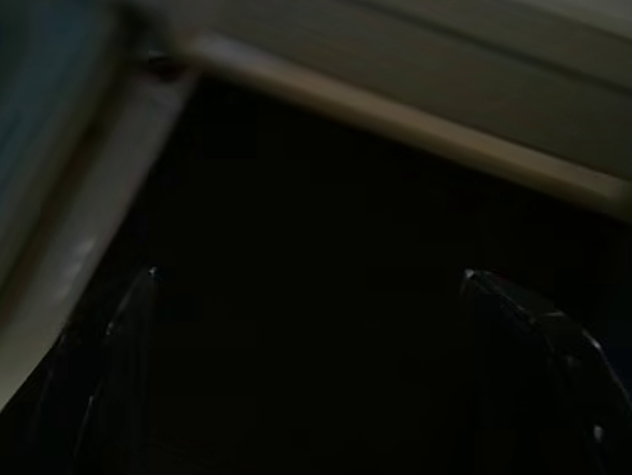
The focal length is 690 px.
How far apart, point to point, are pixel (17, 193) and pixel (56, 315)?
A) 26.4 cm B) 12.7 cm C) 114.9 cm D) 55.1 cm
B
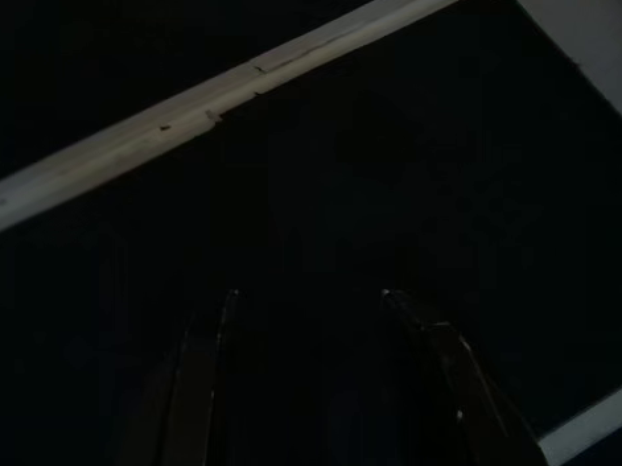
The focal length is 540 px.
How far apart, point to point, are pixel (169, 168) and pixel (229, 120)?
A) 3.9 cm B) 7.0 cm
B
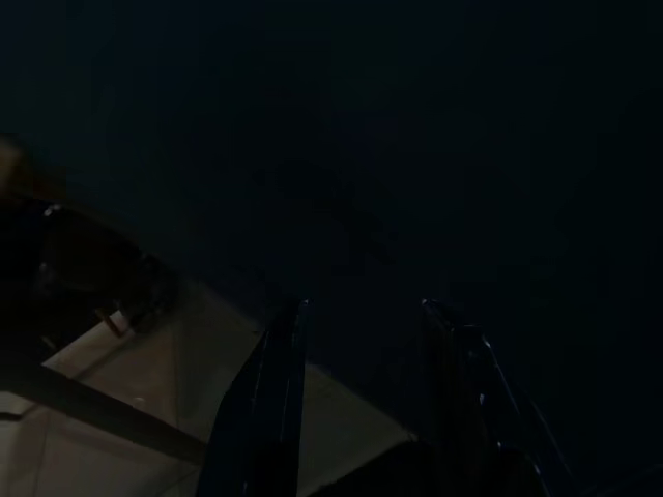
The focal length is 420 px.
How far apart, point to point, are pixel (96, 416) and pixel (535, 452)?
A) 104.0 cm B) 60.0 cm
B
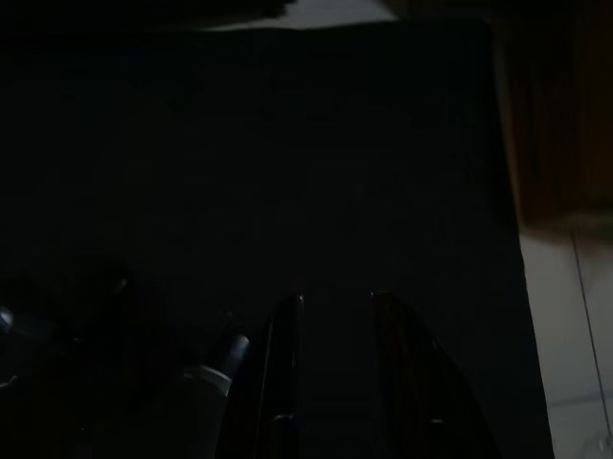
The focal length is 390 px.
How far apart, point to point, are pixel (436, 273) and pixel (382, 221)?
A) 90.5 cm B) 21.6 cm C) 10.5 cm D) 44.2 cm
C
